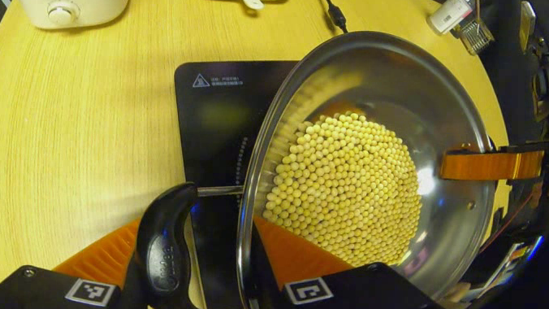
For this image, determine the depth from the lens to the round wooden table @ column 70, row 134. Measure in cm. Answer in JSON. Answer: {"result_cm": 17.7}
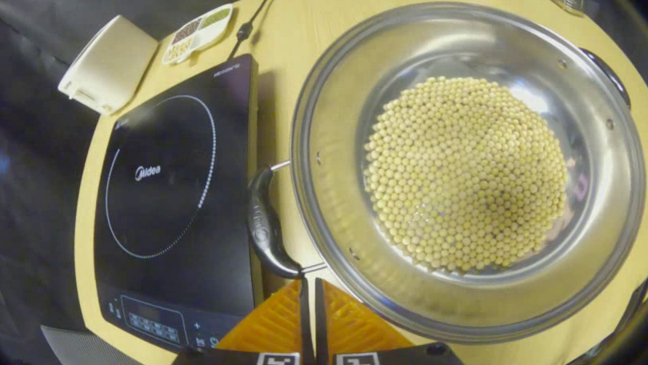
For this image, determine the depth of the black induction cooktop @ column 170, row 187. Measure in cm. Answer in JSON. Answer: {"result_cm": 21.2}
